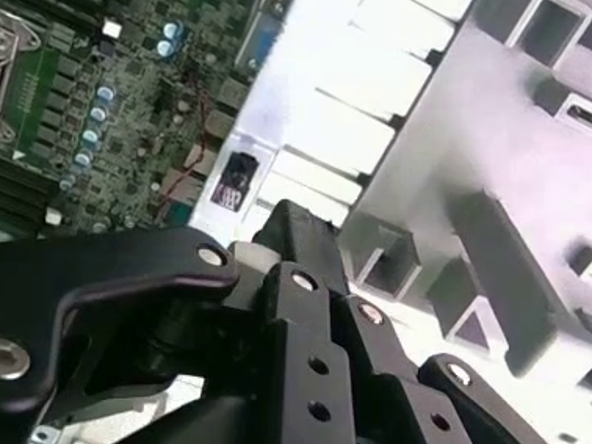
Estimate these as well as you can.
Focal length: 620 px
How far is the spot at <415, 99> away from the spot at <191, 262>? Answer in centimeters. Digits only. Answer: 27.3
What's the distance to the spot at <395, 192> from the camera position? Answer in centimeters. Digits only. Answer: 38.1
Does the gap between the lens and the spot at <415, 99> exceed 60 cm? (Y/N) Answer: N
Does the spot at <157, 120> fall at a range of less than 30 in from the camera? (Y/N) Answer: Y
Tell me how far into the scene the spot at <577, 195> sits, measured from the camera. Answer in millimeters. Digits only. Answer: 381
